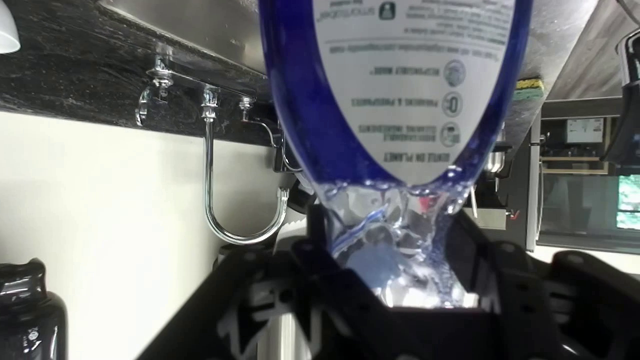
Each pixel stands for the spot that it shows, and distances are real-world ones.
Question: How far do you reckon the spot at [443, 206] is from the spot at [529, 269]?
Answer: 3.9 centimeters

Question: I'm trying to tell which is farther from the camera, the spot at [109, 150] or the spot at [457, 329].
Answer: Probably the spot at [109, 150].

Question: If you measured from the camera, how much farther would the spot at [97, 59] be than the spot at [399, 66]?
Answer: By about 41.3 centimeters.

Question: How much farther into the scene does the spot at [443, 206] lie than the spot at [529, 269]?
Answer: About 3.3 centimeters further away.

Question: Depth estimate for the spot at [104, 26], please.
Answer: Around 43.9 centimeters.

